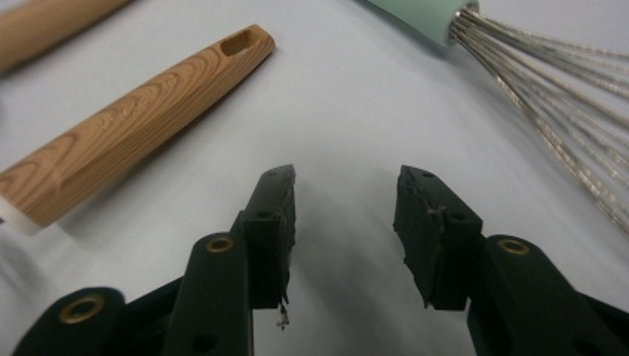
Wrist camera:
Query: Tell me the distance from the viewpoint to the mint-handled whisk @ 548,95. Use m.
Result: 0.145m
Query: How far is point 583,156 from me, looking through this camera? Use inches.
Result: 5.2in
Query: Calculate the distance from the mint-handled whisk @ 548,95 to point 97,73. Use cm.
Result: 21.4cm
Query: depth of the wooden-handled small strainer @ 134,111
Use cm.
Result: 11.5cm
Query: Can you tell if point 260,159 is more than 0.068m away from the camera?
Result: yes
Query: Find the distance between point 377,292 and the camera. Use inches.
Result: 4.2in
